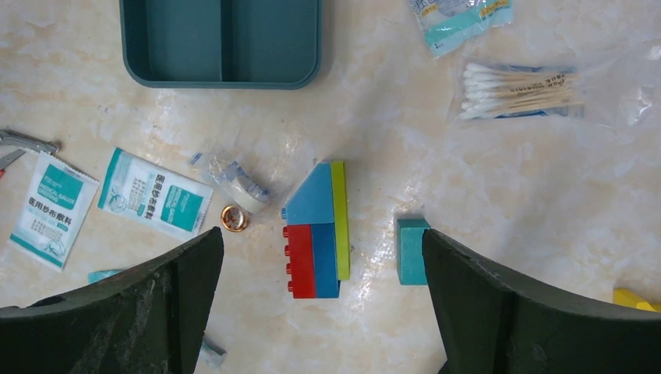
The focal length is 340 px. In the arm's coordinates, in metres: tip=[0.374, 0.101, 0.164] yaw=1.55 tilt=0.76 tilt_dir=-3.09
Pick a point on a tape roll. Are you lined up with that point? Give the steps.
Tape roll: pixel (242, 182)
Where the gripper would land if it went straight down: (333, 198)
Error right in the image ≈ -0.076 m
Error up in the image ≈ 0.010 m
Image right, in the arm's axes = (cos(yaw), sin(yaw)) = (cos(1.55), sin(1.55)) = (0.021, 1.000)
Image up, in the arm's axes = (-sin(yaw), cos(yaw)) = (-1.000, 0.021)
Move = error right · image right + error up · image up = -0.076 · (0.021, 1.000) + 0.010 · (-1.000, 0.021) = (-0.012, -0.076) m
Target = tip + move = (0.374, 0.101) + (-0.012, -0.076) = (0.362, 0.025) m
Length of the move = √((-0.012)² + (-0.076)²) = 0.077 m
Lined up (within 0.02 m)? 0.077 ≥ 0.02, so no
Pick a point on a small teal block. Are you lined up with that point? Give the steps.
Small teal block: pixel (410, 250)
Where the gripper would land if it went straight down: (333, 198)
Error right in the image ≈ 0.063 m
Error up in the image ≈ -0.043 m
Image right, in the arm's axes = (cos(yaw), sin(yaw)) = (cos(1.55), sin(1.55)) = (0.021, 1.000)
Image up, in the arm's axes = (-sin(yaw), cos(yaw)) = (-1.000, 0.021)
Move = error right · image right + error up · image up = 0.063 · (0.021, 1.000) + (-0.043) · (-1.000, 0.021) = (0.044, 0.062) m
Target = tip + move = (0.374, 0.101) + (0.044, 0.062) = (0.418, 0.163) m
Length of the move = √(0.044² + 0.062²) = 0.076 m
Lined up (within 0.02 m)? 0.076 ≥ 0.02, so no
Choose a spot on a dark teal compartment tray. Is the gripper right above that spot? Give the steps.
Dark teal compartment tray: pixel (222, 43)
Where the gripper would land if it went straight down: (333, 198)
Error right in the image ≈ -0.092 m
Error up in the image ≈ 0.122 m
Image right, in the arm's axes = (cos(yaw), sin(yaw)) = (cos(1.55), sin(1.55)) = (0.021, 1.000)
Image up, in the arm's axes = (-sin(yaw), cos(yaw)) = (-1.000, 0.021)
Move = error right · image right + error up · image up = -0.092 · (0.021, 1.000) + 0.122 · (-1.000, 0.021) = (-0.124, -0.089) m
Target = tip + move = (0.374, 0.101) + (-0.124, -0.089) = (0.250, 0.012) m
Length of the move = √((-0.124)² + (-0.089)²) = 0.153 m
Lined up (within 0.02 m)? 0.153 ≥ 0.02, so no
